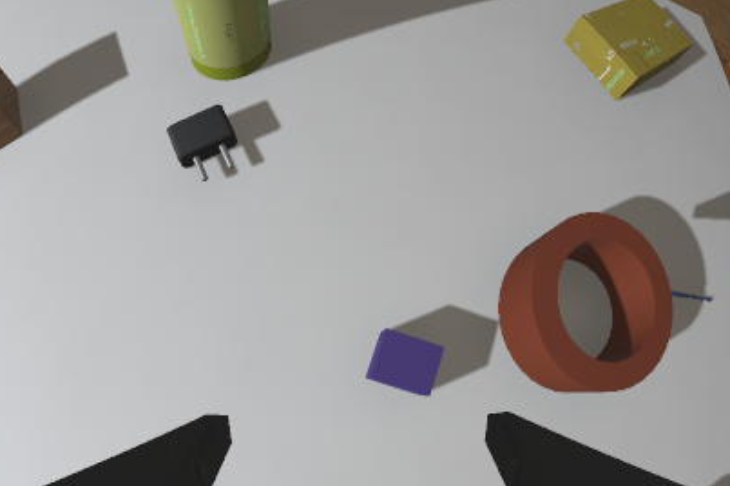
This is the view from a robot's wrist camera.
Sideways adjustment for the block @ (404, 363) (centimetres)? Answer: right: 2.6 cm
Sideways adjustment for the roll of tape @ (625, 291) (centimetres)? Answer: right: 18.4 cm
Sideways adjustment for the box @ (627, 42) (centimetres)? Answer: right: 24.0 cm
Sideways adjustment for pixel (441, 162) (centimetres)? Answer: right: 5.9 cm
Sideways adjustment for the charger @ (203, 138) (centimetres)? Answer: left: 9.9 cm
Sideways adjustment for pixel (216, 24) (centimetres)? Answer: left: 8.9 cm
